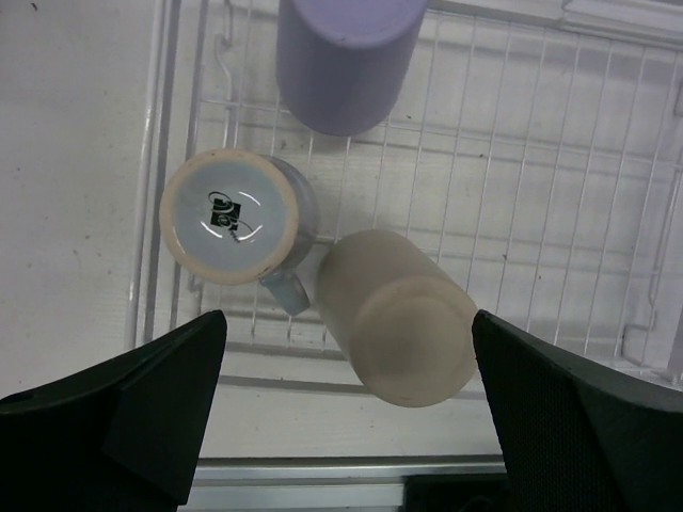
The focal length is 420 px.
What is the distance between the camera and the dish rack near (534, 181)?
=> ~36.1 cm
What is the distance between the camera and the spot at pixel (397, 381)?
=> ~18.4 cm
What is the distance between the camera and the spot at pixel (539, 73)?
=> ~34.8 cm
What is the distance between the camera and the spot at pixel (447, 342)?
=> ~18.4 cm
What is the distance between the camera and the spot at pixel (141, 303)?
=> ~34.1 cm
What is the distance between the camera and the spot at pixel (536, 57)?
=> ~34.8 cm
